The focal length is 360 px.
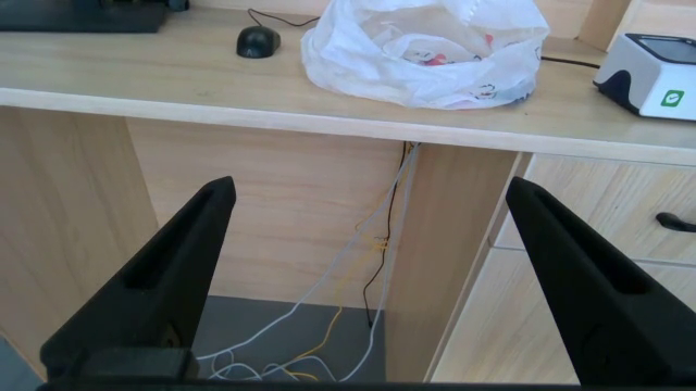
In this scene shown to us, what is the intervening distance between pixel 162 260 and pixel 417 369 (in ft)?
2.514

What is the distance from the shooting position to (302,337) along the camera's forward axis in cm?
119.6

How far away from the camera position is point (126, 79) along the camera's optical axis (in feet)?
1.299

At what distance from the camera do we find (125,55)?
46.5cm

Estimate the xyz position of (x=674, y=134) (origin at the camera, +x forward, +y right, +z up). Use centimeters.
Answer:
(37.8, 35.0, 7.3)

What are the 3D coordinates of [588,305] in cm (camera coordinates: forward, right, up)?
(8.8, 6.0, -2.6)

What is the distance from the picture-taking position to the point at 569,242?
9.8 cm

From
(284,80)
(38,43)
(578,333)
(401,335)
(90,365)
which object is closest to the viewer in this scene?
(90,365)

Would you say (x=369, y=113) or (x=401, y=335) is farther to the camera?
(x=401, y=335)

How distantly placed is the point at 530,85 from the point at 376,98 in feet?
0.661

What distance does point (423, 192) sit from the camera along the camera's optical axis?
2.616 feet

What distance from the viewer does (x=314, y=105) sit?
0.367 metres

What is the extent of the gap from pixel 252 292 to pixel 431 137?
1109 millimetres

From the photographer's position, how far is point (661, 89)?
15.32 inches

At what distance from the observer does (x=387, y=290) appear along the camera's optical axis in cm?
117.8

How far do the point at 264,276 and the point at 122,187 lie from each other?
524mm

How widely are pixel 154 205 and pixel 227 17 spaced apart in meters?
0.647

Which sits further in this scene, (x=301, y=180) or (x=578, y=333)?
(x=301, y=180)

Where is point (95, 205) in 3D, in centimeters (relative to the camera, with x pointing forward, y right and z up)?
(83.4, -59.0, -0.8)

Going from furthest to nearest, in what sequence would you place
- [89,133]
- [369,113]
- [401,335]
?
[401,335], [89,133], [369,113]

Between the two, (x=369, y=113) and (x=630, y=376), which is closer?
(x=630, y=376)

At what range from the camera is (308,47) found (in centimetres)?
45.1
